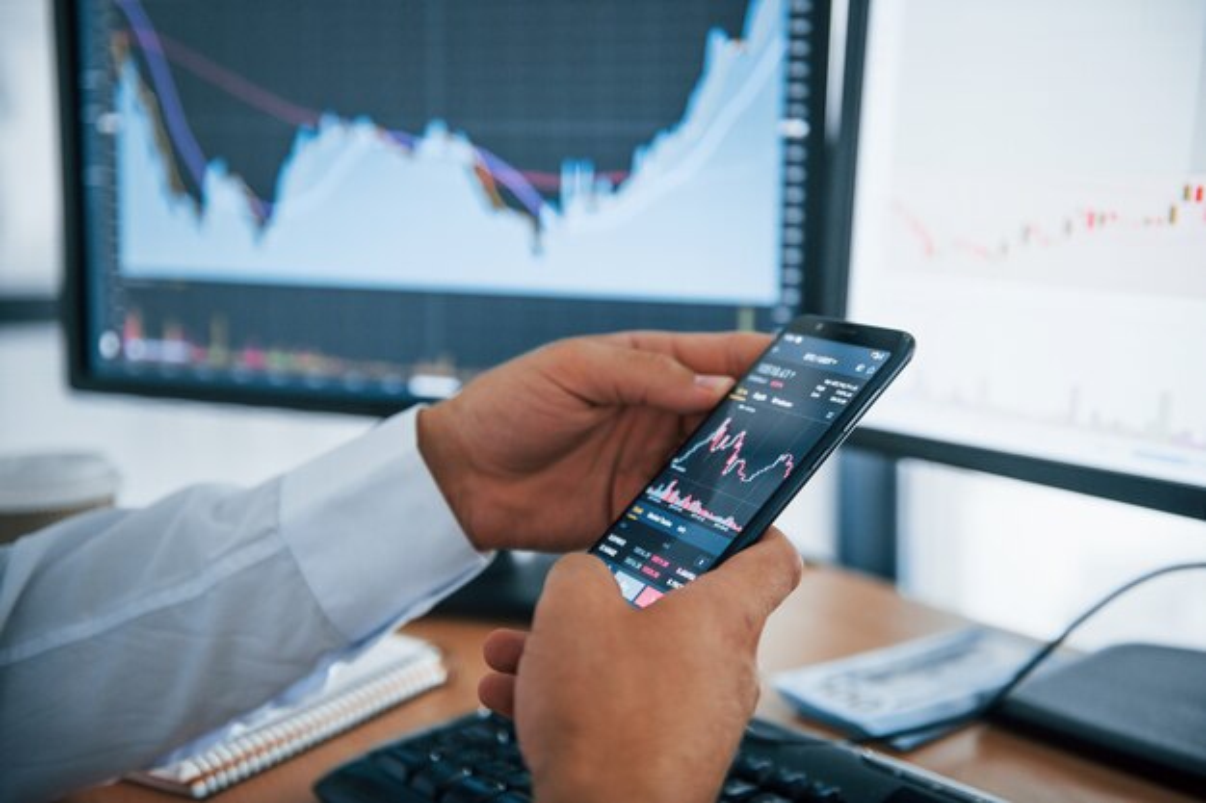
the shirt cuff located at column 374, row 530 ↔ the surface at column 786, row 172 distance:
27.7 centimetres
distance the smartphone located at column 750, row 455 to the spiral notebook located at column 303, row 719:
23.0 centimetres
dist the surface at column 962, row 187 to the surface at column 1145, row 299:
10.4 centimetres
the spiral notebook located at column 303, row 719 depth estimate:
76.4 centimetres
closer: the smartphone located at column 750, row 455 or the surface at column 786, row 172:
the smartphone located at column 750, row 455
estimated depth of the shirt cuff located at column 374, row 530:
76.6 centimetres
camera range to the surface at column 962, row 187:
79.4 centimetres
the surface at column 734, row 509 distance to camera:
69.7 centimetres
